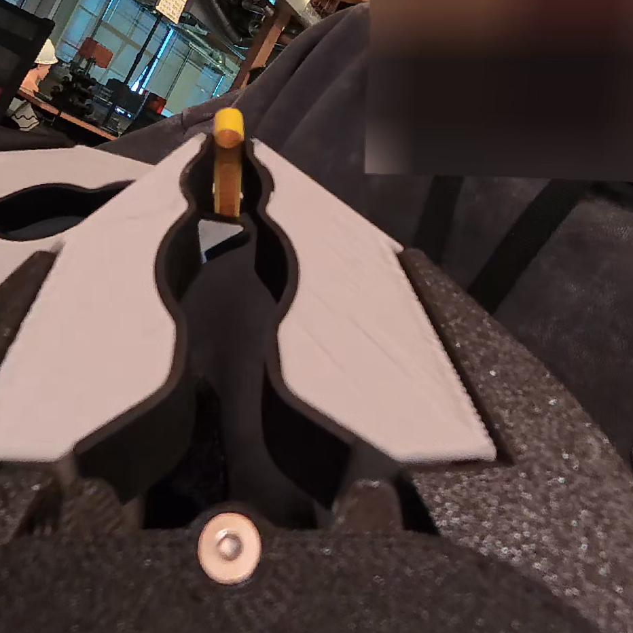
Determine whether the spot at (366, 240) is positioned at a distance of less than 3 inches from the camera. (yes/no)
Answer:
No
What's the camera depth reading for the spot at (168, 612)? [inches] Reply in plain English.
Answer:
Its depth is about 2.1 inches.
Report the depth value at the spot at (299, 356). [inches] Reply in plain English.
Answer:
3.1 inches, roughly.
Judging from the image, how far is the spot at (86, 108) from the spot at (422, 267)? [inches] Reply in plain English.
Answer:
Just about 175.4 inches.
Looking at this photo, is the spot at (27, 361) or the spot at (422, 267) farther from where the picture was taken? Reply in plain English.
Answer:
The spot at (422, 267) lies farther out.
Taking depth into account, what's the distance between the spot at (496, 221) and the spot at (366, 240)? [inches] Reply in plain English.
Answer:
About 7.2 inches apart.
